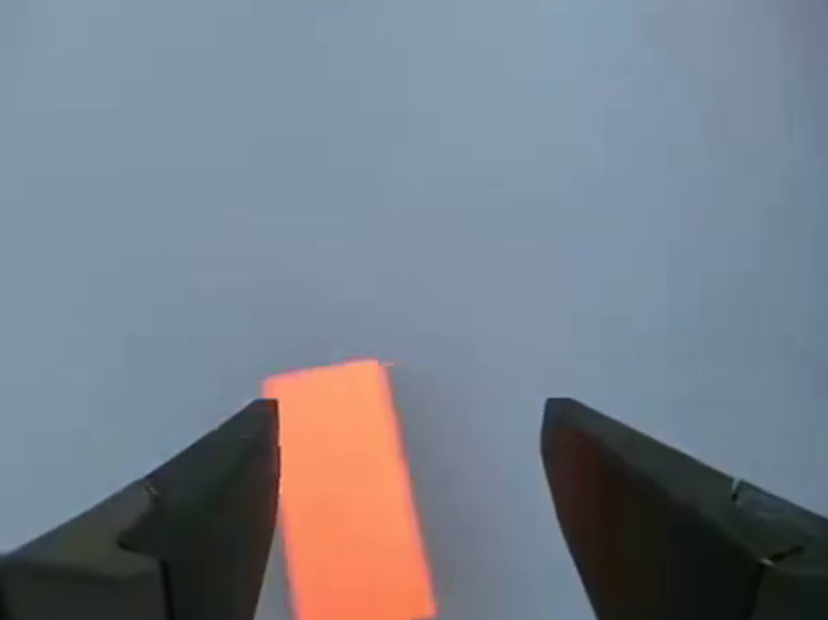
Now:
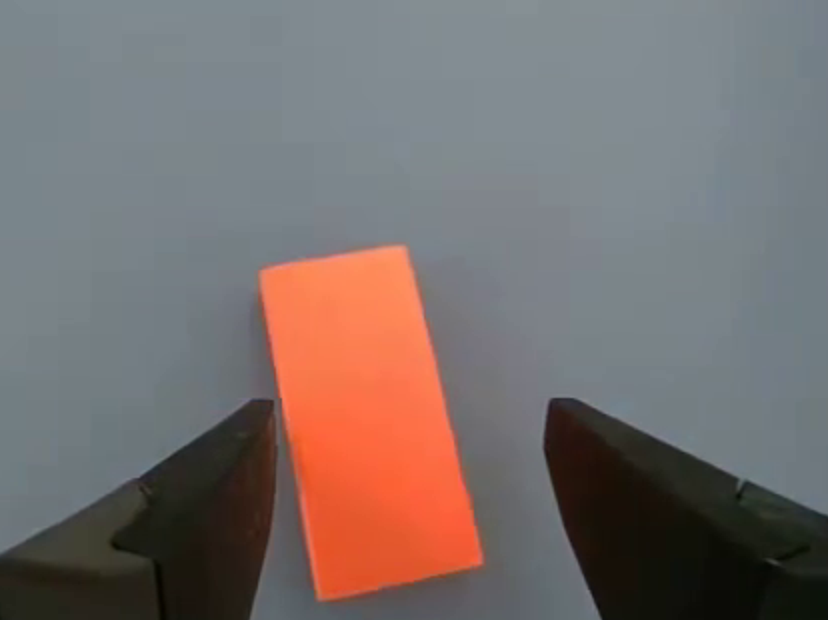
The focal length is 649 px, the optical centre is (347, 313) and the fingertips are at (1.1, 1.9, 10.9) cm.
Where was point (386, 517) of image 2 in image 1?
[351, 575]
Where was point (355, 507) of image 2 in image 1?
[327, 566]
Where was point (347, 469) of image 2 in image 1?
[323, 537]
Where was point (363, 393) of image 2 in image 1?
[340, 479]
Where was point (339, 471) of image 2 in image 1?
[320, 541]
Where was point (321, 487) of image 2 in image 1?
[304, 554]
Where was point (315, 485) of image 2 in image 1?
[299, 553]
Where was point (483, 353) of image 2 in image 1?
[446, 449]
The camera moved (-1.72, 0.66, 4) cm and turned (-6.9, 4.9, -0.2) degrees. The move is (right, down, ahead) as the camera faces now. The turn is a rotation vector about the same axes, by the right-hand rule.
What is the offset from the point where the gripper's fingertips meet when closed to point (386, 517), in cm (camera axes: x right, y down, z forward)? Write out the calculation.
Same point in image 1: (351, 575)
Lens distortion: small
Without the rotation = (351, 575) rotated by (6.9, -4.9, 0.2) degrees = (296, 488)
Shift in x = 296 - 386 = -90 px
Pixels from centre = 296 - 347 = -51 px
Depth = (focal length * move right - pixels from centre * move ahead) / shift = (649 * (-1.72) - (-51) * 4) / (-90) = (-1116.28 - (-204)) / (-90) = -912.28 / (-90) = 10.1 cm
Right of the camera = (x - centre x) * depth / focal length = (386 - 347) * 10.1 / 649 = 0.6 cm
Down from the camera = (y - centre y) * depth / focal length = (517 - 313) * 10.1 / 649 = 3.2 cm
From the fingertips = (right, down, depth) - fingertips = (0.6, 3.2, 10.1) - (1.1, 1.9, 10.9) = (-0.5, 1.3, -0.8) cm
Between the fingers? maybe
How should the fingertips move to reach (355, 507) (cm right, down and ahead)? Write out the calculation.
Same point in image 1: (327, 566)
Lens distortion: small
Without the rotation = (327, 566) rotated by (6.9, -4.9, 0.2) degrees = (272, 481)
Shift in x = 272 - 355 = -83 px
Pixels from centre = 272 - 347 = -75 px
Depth = (focal length * move right - pixels from centre * move ahead) / shift = (649 * (-1.72) - (-75) * 4) / (-83) = (-1116.28 - (-300)) / (-83) = -816.28 / (-83) = 9.8 cm
Right of the camera = (x - centre x) * depth / focal length = (355 - 347) * 9.8 / 649 = 0.1 cm
Down from the camera = (y - centre y) * depth / focal length = (507 - 313) * 9.8 / 649 = 2.9 cm
From the fingertips = (right, down, depth) - fingertips = (0.1, 2.9, 9.8) - (1.1, 1.9, 10.9) = (-1.0, 1.0, -1.1) cm
Between the fingers? yes
